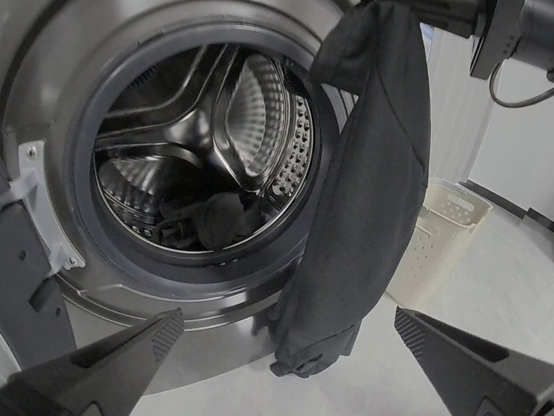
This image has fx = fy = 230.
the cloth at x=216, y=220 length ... 0.19 m
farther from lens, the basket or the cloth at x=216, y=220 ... The basket
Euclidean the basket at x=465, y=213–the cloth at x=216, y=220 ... 0.89 m
